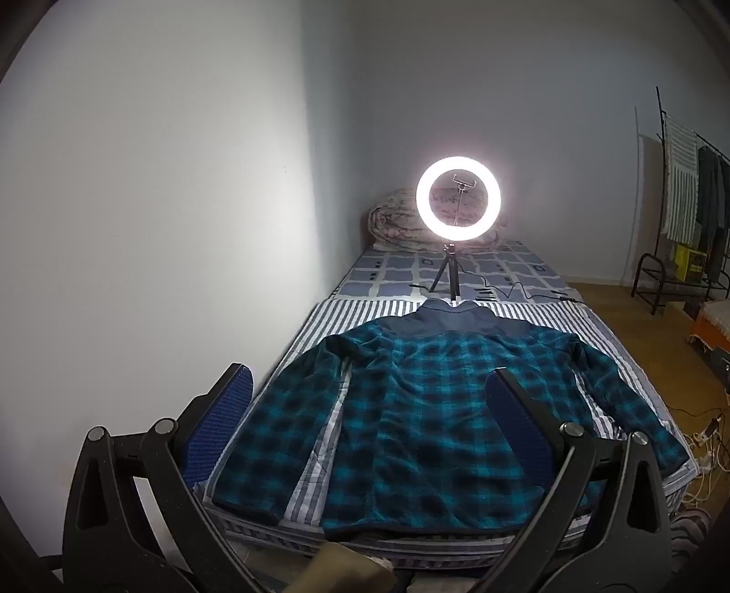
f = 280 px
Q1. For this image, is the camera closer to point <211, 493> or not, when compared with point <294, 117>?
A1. Yes.

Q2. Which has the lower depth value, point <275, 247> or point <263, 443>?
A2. Point <263, 443>.

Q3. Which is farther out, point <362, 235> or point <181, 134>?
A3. Point <362, 235>.

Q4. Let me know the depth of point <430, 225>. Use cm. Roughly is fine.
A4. 87 cm.

